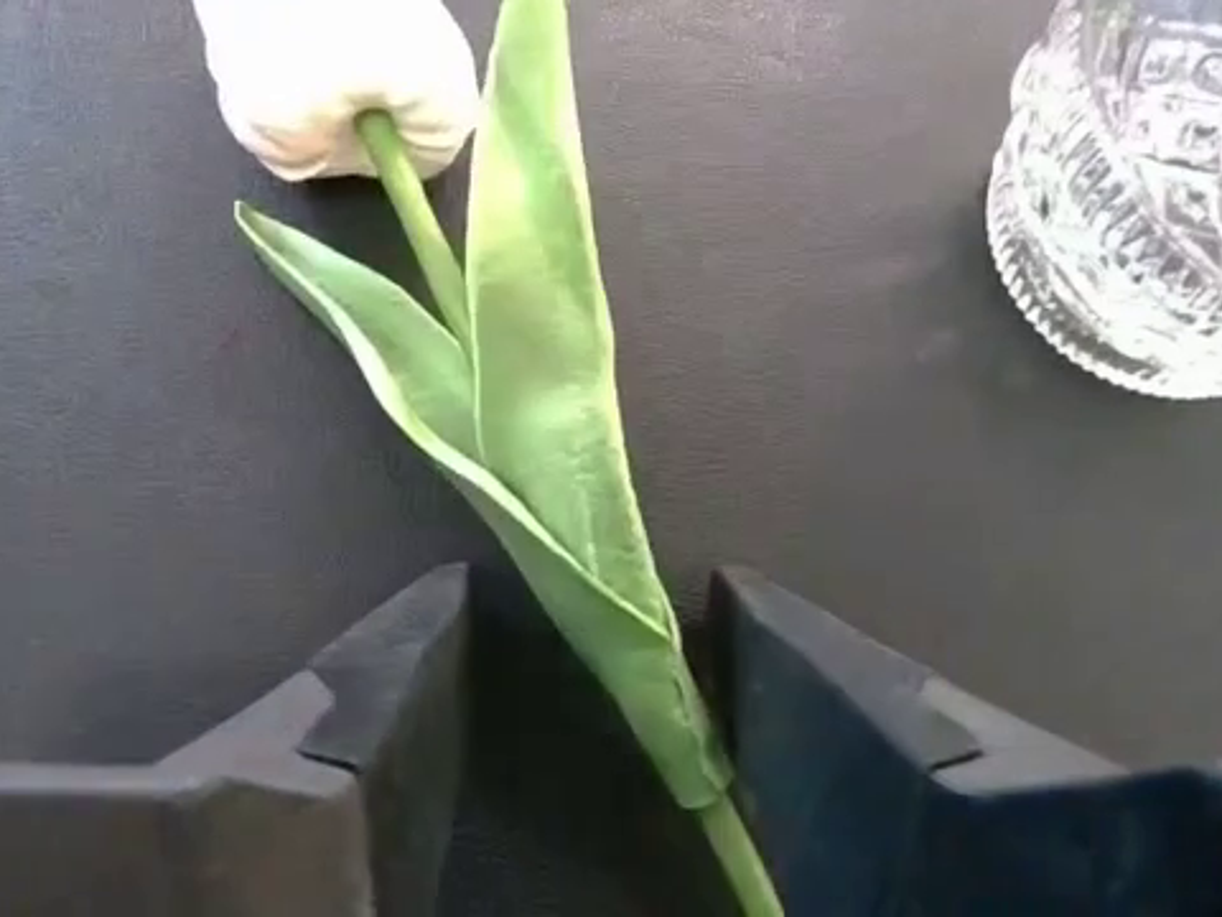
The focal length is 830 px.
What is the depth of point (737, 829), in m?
0.095
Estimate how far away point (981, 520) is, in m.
0.111
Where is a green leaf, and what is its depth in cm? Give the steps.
Location: (538, 309)
Edge pixels: (474, 343), (609, 319)
Size in pixels = √((609 − 474)² + (343 − 319)²) = 137 px
Actual size ≈ 1.6 cm
Depth = focal length × actual size / size in pixels = 830 × 1.6 / 137 = 9.7 cm
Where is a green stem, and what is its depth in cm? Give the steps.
Location: (375, 126)
Edge pixels: (369, 110), (467, 328)
Size in pixels = √((467 − 369)² + (328 − 110)²) = 239 px
Actual size ≈ 2.8 cm
Depth = focal length × actual size / size in pixels = 830 × 2.8 / 239 = 9.7 cm
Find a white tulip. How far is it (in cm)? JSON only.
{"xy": [311, 59], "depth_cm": 9.3}
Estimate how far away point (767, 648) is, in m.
0.084
